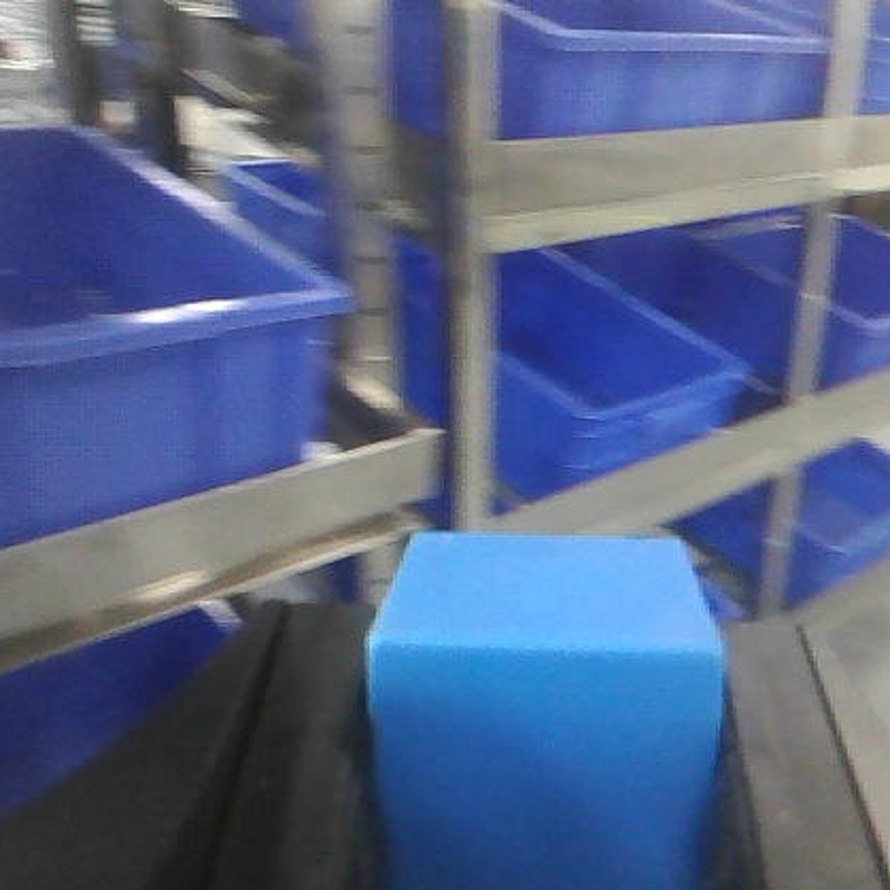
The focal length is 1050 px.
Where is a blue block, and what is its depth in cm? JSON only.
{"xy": [544, 725], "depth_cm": 9.4}
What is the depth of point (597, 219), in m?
1.134
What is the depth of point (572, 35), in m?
1.018
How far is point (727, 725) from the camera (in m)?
0.094
